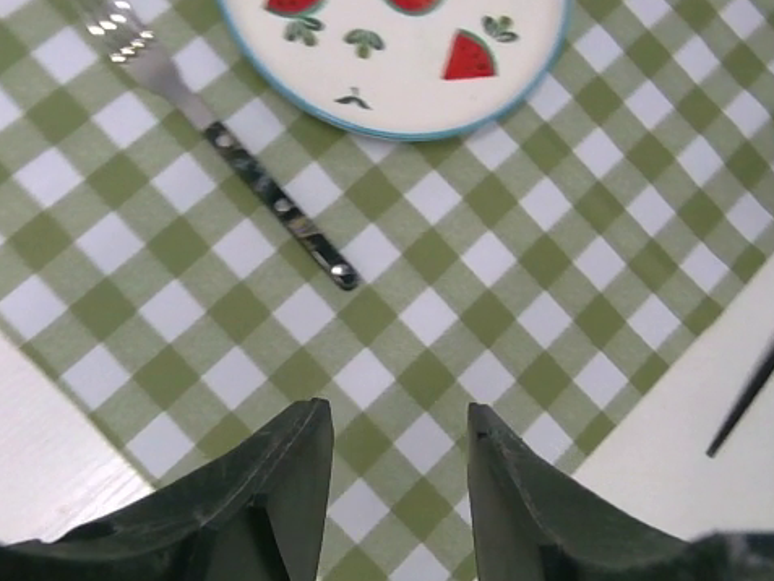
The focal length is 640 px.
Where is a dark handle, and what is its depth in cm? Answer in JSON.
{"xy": [240, 161], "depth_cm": 34.0}
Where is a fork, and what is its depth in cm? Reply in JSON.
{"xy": [114, 26], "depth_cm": 34.6}
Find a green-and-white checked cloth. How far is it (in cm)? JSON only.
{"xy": [544, 255], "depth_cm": 37.3}
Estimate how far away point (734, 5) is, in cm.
41.9
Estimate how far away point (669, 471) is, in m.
0.369
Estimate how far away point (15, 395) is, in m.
0.315
